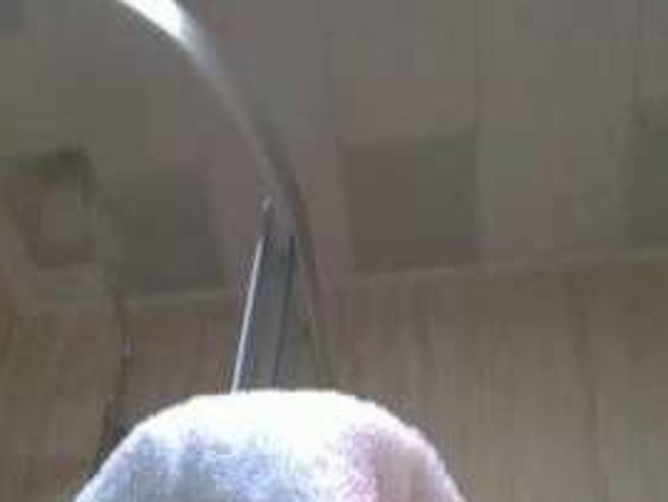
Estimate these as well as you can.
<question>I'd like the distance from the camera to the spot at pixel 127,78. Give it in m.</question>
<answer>Around 1.779 m.</answer>
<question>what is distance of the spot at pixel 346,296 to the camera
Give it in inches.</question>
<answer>It's 80.4 in away.</answer>
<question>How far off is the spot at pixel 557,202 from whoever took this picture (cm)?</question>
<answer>I'd estimate 191.4 cm.</answer>
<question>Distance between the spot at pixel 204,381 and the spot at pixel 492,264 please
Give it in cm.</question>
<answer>About 73.6 cm.</answer>
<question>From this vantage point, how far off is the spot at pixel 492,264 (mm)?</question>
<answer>The depth is 2015 mm.</answer>
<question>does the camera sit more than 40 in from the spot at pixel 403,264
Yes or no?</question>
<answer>Yes</answer>
